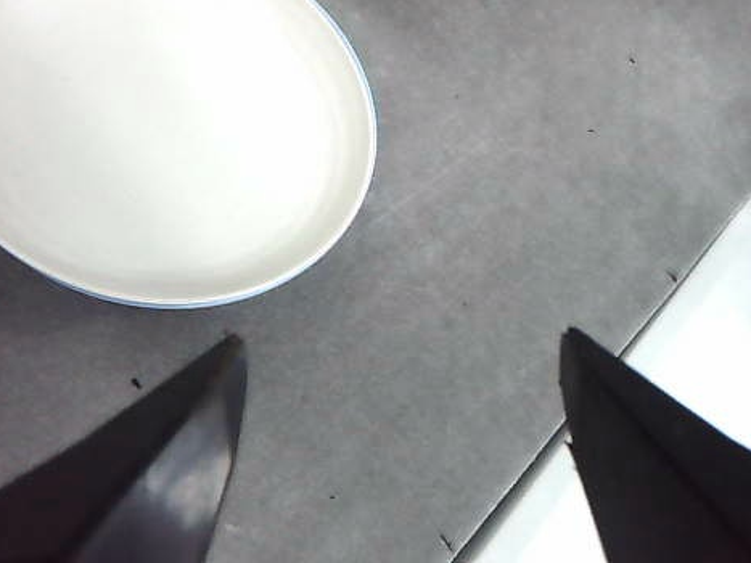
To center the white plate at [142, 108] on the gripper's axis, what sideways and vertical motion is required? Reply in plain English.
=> Move the gripper 0.130 m left and 0.022 m down.
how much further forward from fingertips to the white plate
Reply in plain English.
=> Roughly 0.242 m.
